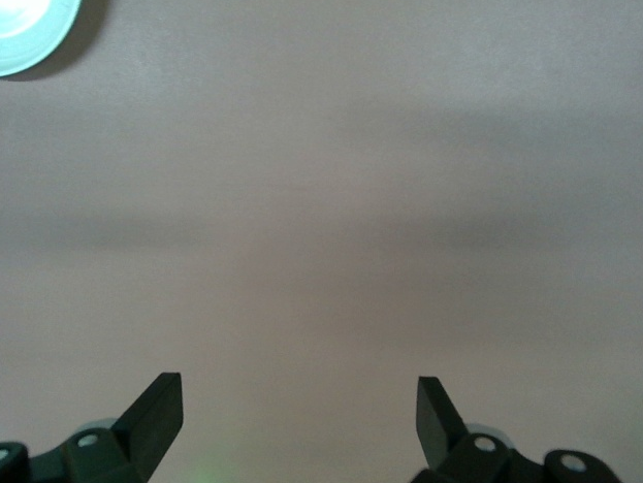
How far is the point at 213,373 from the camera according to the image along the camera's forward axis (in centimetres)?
46.5

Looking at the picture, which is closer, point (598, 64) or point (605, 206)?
point (598, 64)

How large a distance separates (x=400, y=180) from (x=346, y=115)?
0.08m

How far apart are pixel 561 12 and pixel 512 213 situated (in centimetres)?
18.1

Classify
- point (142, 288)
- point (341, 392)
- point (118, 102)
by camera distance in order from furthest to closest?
point (341, 392)
point (142, 288)
point (118, 102)

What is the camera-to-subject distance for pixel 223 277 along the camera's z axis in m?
0.42

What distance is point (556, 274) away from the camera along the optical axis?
439mm

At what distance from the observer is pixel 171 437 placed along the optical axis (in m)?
0.14

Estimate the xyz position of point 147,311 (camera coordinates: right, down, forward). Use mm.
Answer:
(-188, 75, 430)

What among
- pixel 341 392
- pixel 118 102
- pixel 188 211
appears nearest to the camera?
pixel 118 102

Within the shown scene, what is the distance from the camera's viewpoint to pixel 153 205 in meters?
0.39

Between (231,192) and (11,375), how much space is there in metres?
0.34

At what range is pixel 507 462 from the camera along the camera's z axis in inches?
3.83

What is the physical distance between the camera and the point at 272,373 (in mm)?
469

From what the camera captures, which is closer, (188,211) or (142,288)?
(188,211)

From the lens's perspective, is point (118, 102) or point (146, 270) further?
point (146, 270)

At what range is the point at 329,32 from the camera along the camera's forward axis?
0.34 m

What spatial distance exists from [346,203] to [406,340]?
180mm

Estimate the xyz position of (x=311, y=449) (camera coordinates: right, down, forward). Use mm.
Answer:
(-14, 273, 519)

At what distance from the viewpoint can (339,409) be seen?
49.5 cm

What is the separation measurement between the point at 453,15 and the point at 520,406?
46.3 cm

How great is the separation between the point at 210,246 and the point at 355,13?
25.2 centimetres

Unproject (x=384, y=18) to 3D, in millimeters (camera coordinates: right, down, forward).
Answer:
(53, -189, 338)
